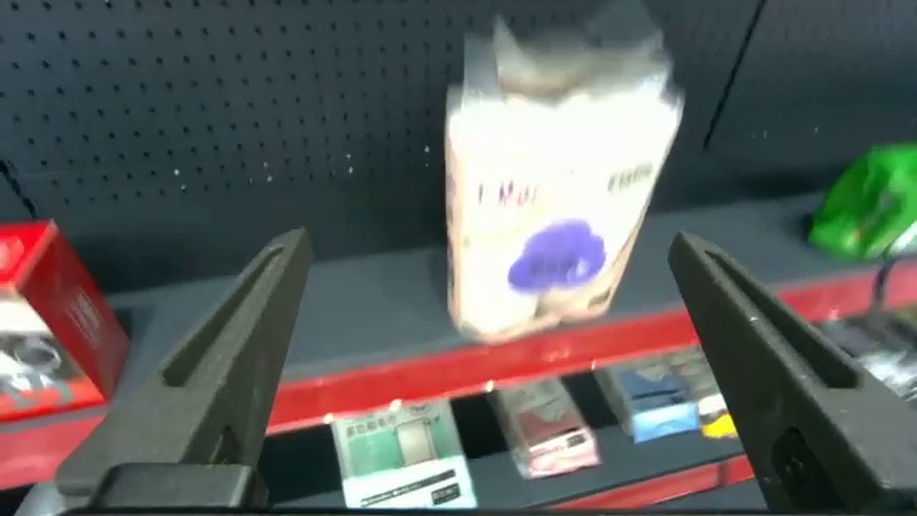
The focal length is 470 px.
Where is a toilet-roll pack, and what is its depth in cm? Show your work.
Position in the image: (558, 215)
Edge pixels: (446, 173), (661, 168)
Span in pixels = √((661 - 446)² + (173 - 168)²) = 215 px
Real span ≈ 14.9 cm
Depth = focal length × real span / span in pixels = 470 × 14.9 / 215 = 32.6 cm
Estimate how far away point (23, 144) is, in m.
0.49
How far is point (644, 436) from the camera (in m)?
0.75
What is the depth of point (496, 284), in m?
0.35
